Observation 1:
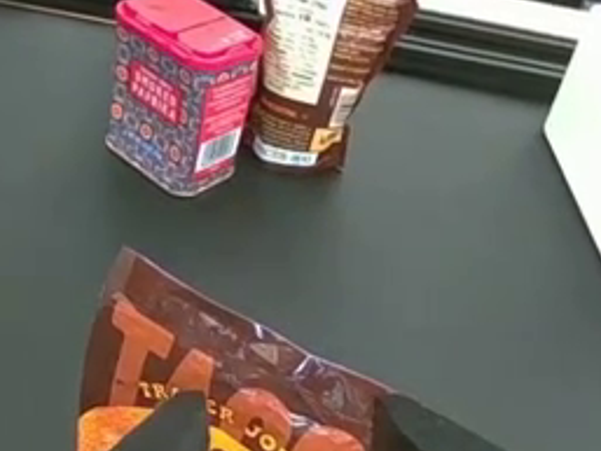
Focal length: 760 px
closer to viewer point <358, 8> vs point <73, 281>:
point <73, 281>
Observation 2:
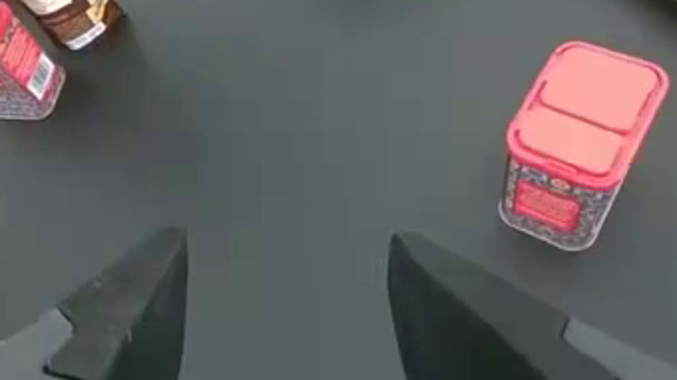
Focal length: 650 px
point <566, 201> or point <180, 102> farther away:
point <180, 102>
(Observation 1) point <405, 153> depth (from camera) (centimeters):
48
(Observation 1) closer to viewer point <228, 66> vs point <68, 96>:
point <228, 66>
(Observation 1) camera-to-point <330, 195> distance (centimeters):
43
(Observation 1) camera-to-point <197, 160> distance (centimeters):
38
